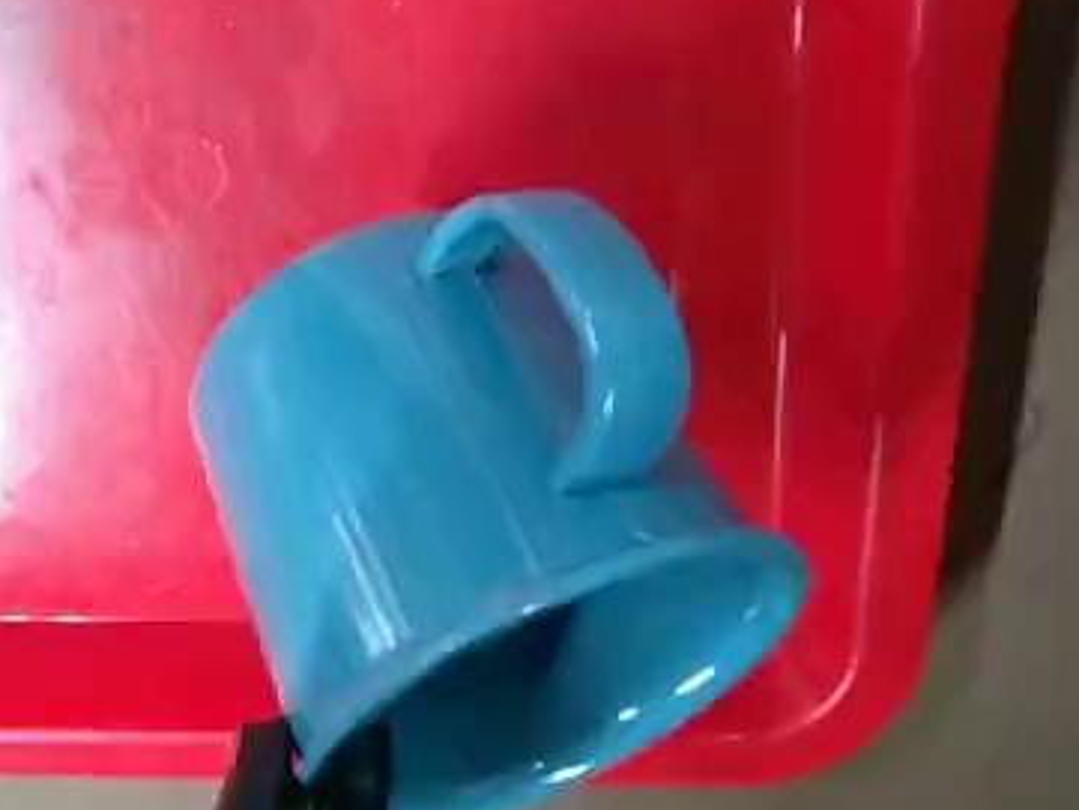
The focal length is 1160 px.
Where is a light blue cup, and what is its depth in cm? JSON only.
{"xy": [488, 551], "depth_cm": 12.8}
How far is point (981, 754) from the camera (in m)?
0.27
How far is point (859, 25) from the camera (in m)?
0.18
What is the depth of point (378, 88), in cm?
21.1
